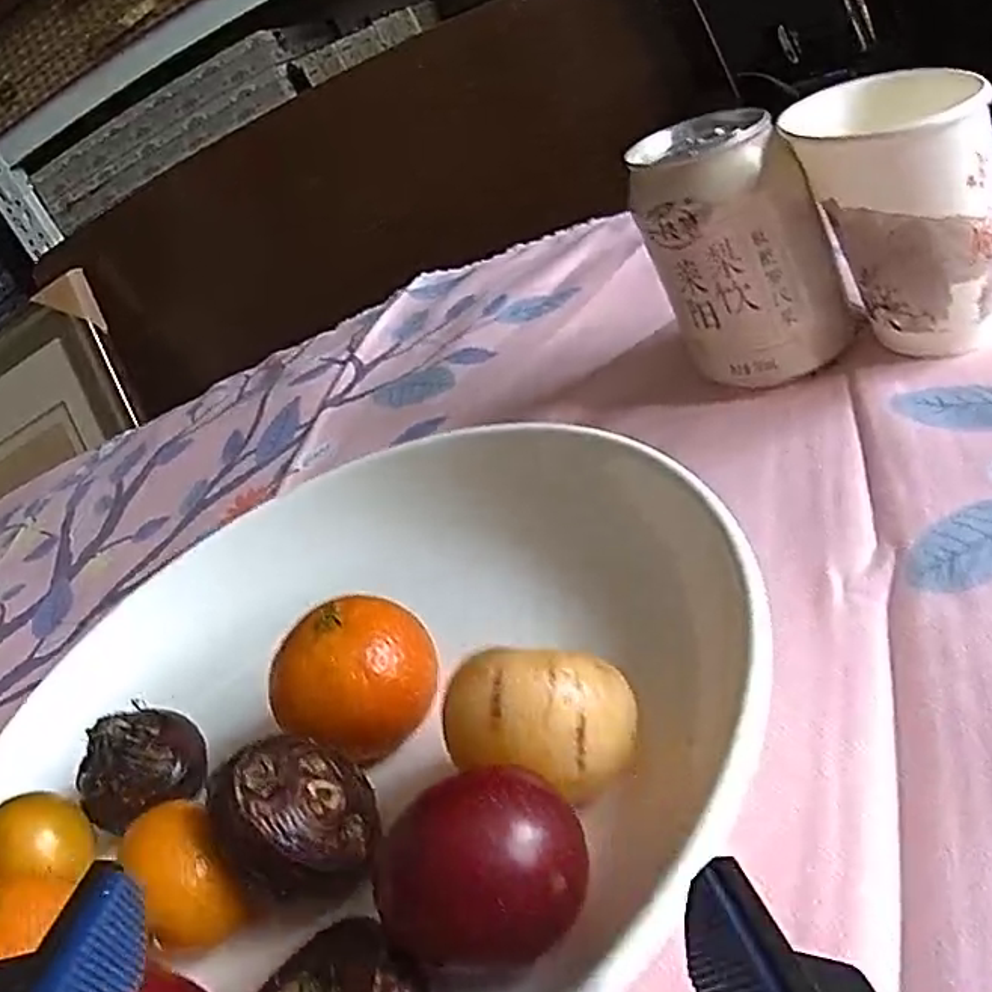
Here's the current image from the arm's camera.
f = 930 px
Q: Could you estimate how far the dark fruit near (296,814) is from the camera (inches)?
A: 8.0
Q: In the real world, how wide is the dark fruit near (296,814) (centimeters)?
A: 3.9
